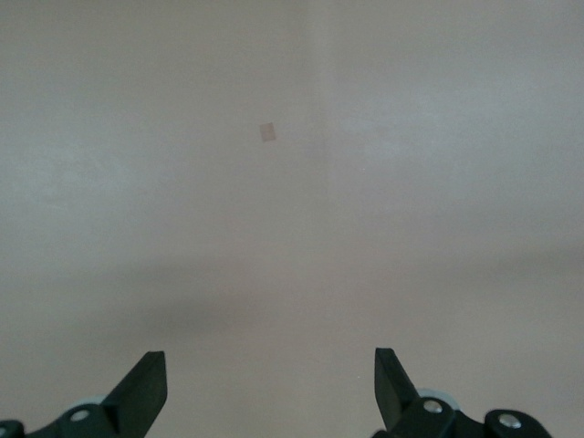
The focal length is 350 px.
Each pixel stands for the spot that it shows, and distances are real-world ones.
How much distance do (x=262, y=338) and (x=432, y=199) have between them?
0.394 m

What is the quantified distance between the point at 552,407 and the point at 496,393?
0.110 meters

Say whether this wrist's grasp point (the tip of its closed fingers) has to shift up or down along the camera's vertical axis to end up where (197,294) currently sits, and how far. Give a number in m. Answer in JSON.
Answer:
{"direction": "down", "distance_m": 0.065}

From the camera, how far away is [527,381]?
0.658 meters

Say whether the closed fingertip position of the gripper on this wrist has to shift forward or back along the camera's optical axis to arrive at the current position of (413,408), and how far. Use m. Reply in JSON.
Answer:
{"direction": "back", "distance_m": 0.061}

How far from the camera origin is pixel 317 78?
0.594m

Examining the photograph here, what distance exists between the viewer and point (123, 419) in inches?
4.59

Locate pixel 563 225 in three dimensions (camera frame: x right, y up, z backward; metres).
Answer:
(0.481, -0.005, -0.627)

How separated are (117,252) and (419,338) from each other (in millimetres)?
565

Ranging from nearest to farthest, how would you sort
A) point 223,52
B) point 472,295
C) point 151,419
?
point 151,419 → point 223,52 → point 472,295

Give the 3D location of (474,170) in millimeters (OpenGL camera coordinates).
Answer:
(315, 92, -615)

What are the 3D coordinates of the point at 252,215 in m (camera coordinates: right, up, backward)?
(-0.074, 0.012, -0.618)

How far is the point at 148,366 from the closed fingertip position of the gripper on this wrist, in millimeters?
55

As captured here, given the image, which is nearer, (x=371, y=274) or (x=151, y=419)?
(x=151, y=419)

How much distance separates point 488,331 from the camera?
0.646 meters

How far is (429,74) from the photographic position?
596 millimetres

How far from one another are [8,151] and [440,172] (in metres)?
0.742

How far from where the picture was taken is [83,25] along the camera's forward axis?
0.578m

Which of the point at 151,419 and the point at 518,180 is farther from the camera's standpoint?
the point at 518,180

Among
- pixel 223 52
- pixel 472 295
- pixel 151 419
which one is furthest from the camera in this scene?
pixel 472 295

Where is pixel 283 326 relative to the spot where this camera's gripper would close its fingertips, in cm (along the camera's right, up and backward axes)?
(-1.0, -12.4, -47.5)

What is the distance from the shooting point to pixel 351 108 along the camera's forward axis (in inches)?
23.65

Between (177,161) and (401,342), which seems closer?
(177,161)

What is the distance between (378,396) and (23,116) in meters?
0.712

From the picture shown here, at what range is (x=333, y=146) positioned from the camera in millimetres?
607

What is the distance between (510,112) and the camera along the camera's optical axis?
1.985ft

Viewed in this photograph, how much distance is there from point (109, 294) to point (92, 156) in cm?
24.3
